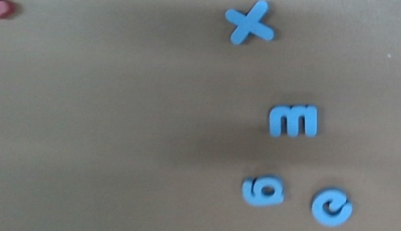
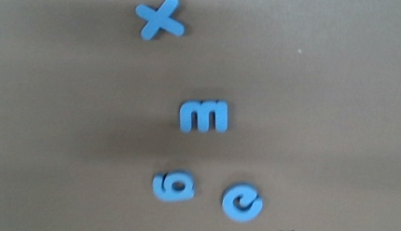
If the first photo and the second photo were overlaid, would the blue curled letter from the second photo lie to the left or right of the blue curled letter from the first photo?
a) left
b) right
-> a
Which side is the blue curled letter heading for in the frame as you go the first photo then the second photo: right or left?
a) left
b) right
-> a
